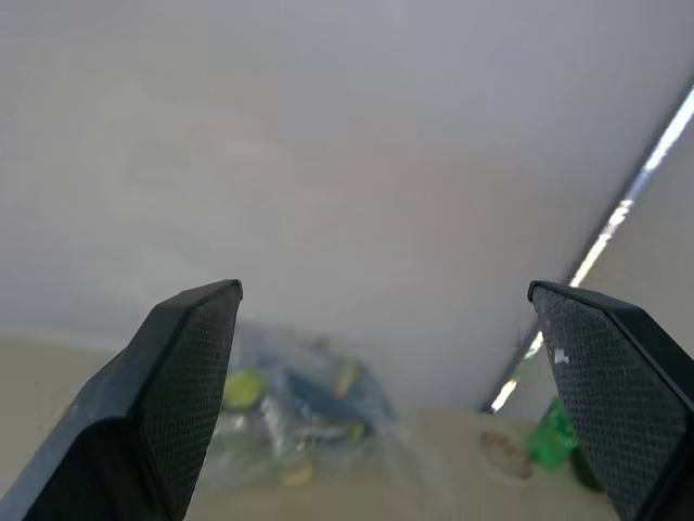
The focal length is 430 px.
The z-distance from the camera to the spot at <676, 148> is 77.1 cm.
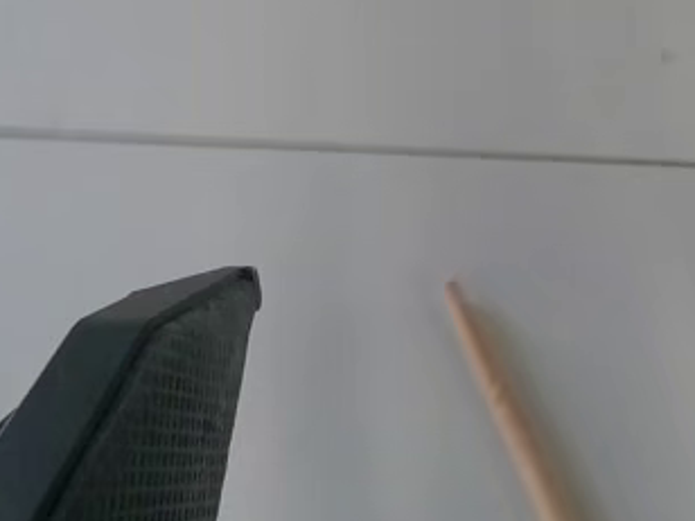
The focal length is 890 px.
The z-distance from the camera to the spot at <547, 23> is 23.8 cm.
